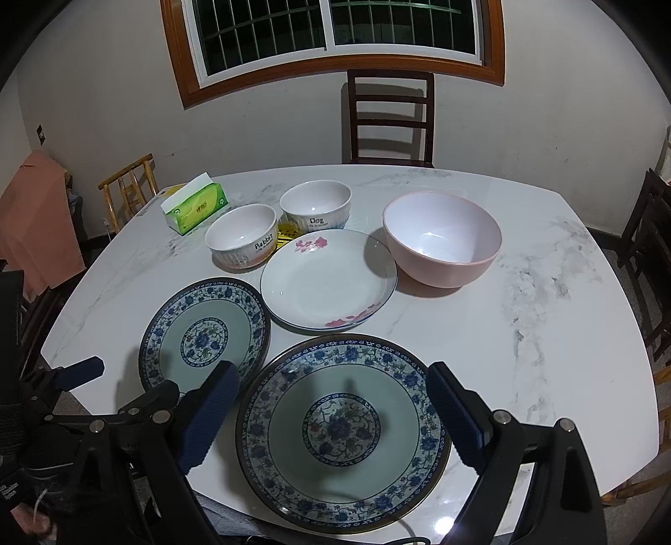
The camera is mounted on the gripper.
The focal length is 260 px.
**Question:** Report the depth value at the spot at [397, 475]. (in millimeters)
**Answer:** approx. 176 mm

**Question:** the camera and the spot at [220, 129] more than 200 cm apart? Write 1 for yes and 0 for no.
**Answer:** 0

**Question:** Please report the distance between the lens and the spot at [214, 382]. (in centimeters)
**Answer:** approx. 8.7 cm

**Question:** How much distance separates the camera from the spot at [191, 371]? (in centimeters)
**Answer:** approx. 26.7 cm

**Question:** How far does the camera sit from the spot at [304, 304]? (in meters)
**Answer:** approx. 0.322 m

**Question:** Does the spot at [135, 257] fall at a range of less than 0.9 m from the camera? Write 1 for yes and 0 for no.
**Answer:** 1

